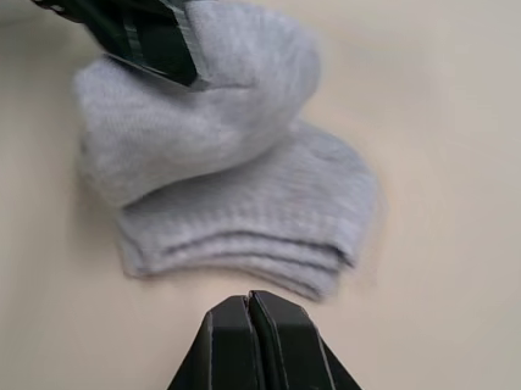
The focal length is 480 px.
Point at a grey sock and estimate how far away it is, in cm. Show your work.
Pixel: (156, 133)
Edge pixels: (82, 168), (303, 29)
Size in the image = √((303 - 82)² + (168 - 29)²) = 261 px
Real size ≈ 7.7 cm
Depth = focal length · real size / size in the image = 480 · 7.7 / 261 = 14.2 cm
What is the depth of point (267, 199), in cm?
17.2
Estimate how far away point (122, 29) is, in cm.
13.7
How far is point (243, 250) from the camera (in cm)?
16.6
